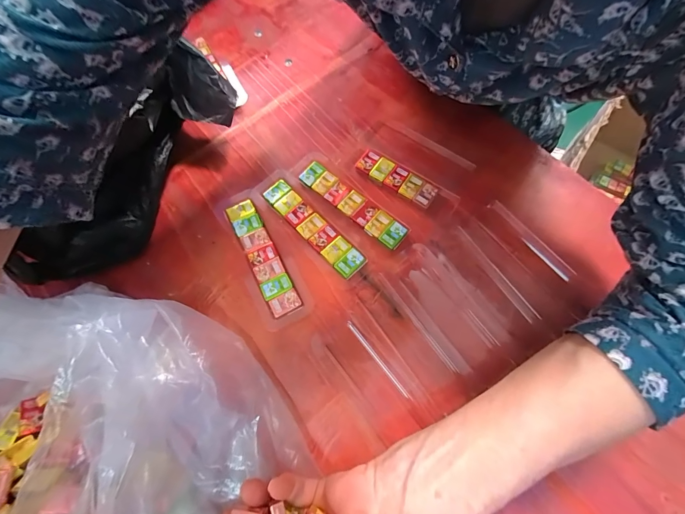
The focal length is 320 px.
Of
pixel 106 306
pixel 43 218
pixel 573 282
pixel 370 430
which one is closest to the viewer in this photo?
pixel 43 218

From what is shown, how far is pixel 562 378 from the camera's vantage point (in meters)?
0.181

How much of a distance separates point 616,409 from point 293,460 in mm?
202

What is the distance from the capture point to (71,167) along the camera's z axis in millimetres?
186

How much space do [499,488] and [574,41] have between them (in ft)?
0.796

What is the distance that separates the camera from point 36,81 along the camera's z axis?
0.148 metres

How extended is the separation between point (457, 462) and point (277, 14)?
0.515 meters

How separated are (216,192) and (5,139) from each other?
0.181 metres

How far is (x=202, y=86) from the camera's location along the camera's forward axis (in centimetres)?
30.7

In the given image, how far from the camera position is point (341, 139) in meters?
0.345

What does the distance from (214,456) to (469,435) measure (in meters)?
0.171

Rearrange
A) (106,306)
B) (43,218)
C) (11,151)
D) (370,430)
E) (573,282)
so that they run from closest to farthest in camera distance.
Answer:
(11,151), (43,218), (106,306), (370,430), (573,282)

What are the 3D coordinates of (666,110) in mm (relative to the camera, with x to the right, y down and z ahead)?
(187, -84, 186)

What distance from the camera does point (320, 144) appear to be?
13.50 inches

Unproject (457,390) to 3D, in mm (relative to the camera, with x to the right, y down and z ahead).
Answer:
(92, 107, 258)

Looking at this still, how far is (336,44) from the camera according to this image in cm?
39.7

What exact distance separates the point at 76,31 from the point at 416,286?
0.885ft

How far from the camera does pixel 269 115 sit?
0.361 m

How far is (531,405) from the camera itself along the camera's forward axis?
177 millimetres

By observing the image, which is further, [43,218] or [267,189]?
[267,189]

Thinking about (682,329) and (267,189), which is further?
(267,189)

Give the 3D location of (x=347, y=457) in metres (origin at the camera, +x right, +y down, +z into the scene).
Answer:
(0.004, 0.150, 0.241)
